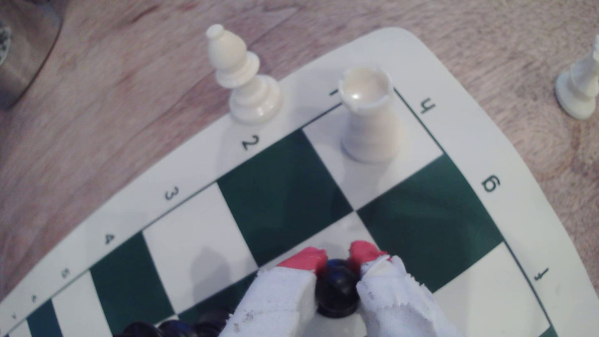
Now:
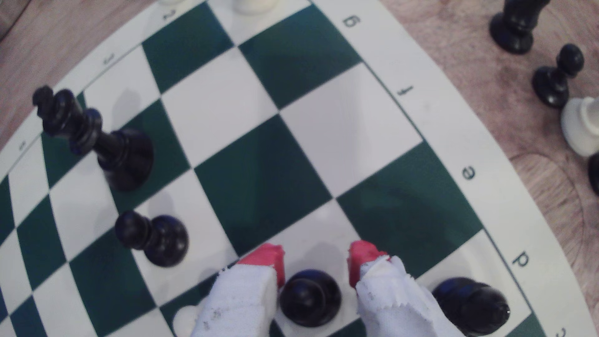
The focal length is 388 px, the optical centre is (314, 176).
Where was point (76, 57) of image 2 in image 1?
[121, 171]
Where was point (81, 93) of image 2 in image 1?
[139, 232]
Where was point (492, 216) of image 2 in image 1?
out of view
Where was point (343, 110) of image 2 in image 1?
[484, 303]
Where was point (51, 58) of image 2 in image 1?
[84, 159]
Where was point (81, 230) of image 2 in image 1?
out of view
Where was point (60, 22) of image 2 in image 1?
[90, 104]
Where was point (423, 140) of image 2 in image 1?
[550, 326]
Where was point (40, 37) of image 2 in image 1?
[66, 119]
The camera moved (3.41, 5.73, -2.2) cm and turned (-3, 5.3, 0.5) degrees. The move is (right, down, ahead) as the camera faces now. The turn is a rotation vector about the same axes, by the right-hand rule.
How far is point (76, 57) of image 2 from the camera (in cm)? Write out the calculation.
Match in image 1: (121, 171)
Lens distortion: too large to triangulate
Depth by eye ≈ 16.4 cm
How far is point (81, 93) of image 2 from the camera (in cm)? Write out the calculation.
Match in image 1: (139, 232)
Lens distortion: too large to triangulate
Depth by eye ≈ 15.4 cm
